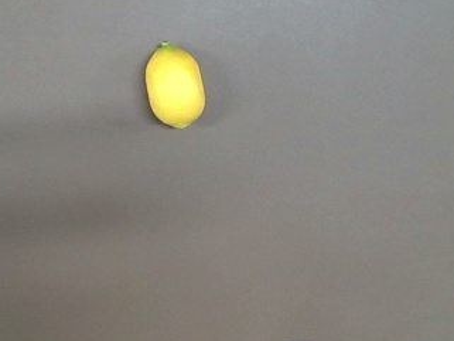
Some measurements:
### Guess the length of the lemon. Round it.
9 centimetres

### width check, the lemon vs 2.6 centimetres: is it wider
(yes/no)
Yes

